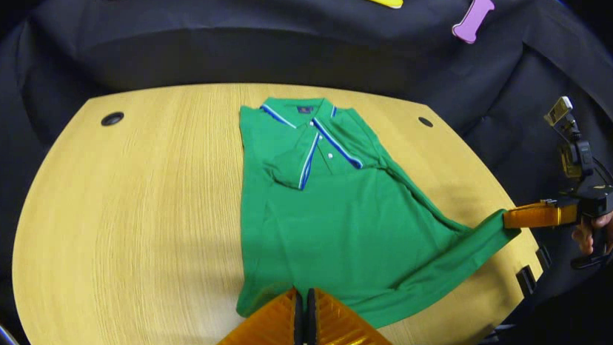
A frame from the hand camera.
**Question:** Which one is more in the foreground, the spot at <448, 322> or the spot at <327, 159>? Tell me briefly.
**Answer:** Looks like the spot at <448, 322>.

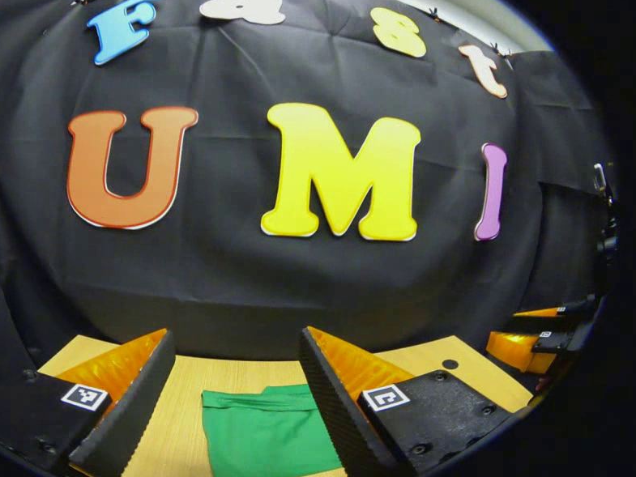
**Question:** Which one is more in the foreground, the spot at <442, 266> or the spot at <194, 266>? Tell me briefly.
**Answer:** Looks like the spot at <194, 266>.

